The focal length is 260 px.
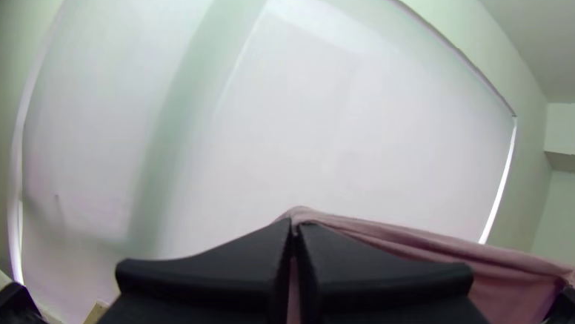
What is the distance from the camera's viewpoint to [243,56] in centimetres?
61.6

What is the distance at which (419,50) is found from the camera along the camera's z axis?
725 mm

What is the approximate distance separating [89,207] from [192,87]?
17.89 inches

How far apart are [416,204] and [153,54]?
3.034ft

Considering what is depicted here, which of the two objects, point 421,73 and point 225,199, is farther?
point 421,73

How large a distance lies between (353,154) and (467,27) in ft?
2.52

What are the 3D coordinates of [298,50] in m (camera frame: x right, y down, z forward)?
(0.028, -0.299, 0.644)

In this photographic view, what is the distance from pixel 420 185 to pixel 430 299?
0.85m

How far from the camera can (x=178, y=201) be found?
0.62m

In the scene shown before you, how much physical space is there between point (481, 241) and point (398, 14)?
3.496ft

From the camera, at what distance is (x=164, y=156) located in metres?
0.60

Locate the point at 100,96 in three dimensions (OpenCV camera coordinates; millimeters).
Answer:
(-500, -171, 532)

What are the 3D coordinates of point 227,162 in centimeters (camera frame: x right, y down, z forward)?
(-15.2, 0.2, 64.2)

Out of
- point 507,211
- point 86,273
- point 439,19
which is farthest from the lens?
point 507,211

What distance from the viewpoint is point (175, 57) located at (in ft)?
1.89

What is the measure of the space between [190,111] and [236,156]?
0.545 ft

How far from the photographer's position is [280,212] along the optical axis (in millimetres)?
688

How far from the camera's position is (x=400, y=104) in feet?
2.39

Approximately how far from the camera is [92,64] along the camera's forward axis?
1.678 feet

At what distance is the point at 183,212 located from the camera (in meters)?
0.63

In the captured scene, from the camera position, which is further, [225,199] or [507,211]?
[507,211]

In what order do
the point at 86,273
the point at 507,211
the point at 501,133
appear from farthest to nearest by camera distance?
the point at 507,211 > the point at 501,133 > the point at 86,273

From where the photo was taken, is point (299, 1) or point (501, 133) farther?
point (501, 133)
